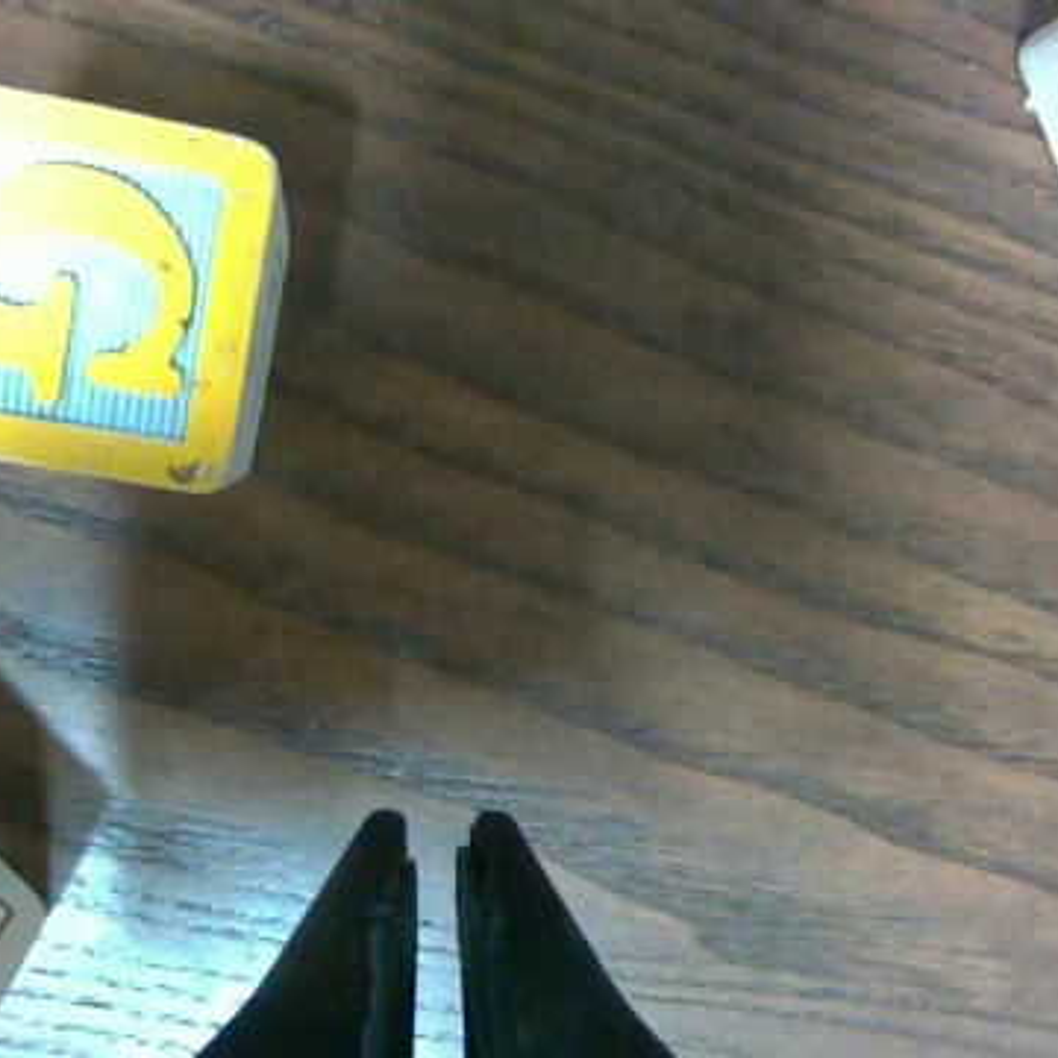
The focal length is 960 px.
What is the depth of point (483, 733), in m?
0.12
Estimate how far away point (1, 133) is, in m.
0.08
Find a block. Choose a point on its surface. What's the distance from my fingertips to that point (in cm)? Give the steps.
Where the fingertips would meet: at (420, 867), depth ≈ 9.5 cm
Block: at (86, 218), depth ≈ 7.8 cm
Forward = object depth - fingertip depth = 7.8 - 9.5 = -1.7 cm
Right of the fingertips ≈ -2.7 cm
Down from the fingertips ≈ -5.9 cm
Straight-line distance = √(forward² + right² + down²) = √((-1.7)² + (-2.7)² + (-5.9)²) = 6.7 cm
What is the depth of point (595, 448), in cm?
11.6
